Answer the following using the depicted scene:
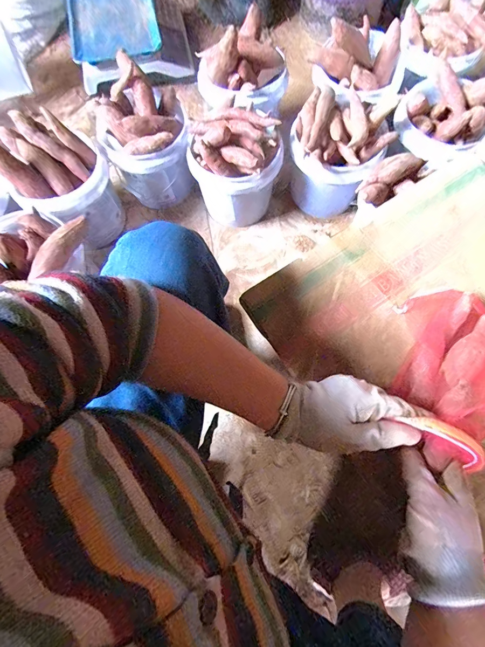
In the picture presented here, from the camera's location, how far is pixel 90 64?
0.93 meters

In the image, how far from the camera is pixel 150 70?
37.21 inches

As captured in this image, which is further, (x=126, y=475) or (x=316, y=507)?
(x=316, y=507)

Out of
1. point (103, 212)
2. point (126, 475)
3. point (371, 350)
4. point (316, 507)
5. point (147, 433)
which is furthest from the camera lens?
point (103, 212)

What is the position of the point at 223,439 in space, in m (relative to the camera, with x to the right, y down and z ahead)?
(-0.041, 0.254, 0.714)

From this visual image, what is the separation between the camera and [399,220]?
0.50 m

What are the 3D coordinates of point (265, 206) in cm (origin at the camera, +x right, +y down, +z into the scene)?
(6.0, -30.9, 85.5)

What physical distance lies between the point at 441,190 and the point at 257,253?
438 millimetres

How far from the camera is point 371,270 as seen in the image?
0.48 meters

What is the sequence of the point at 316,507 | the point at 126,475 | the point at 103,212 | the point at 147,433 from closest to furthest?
the point at 126,475, the point at 147,433, the point at 316,507, the point at 103,212

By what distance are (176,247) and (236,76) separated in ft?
1.97

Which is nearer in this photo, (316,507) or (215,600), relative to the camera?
(215,600)

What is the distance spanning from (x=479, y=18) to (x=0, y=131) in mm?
1122

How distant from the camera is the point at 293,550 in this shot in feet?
2.16

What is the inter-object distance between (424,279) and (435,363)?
135 mm

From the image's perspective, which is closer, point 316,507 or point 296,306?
point 296,306

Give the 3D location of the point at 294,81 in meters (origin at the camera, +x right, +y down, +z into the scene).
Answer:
(0.168, -0.785, 1.052)

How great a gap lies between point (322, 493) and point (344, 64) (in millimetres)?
954

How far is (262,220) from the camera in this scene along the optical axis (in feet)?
2.84

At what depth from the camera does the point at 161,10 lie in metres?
1.09

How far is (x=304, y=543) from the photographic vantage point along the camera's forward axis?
25.95 inches

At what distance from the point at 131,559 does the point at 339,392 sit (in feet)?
0.71

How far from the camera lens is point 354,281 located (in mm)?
476
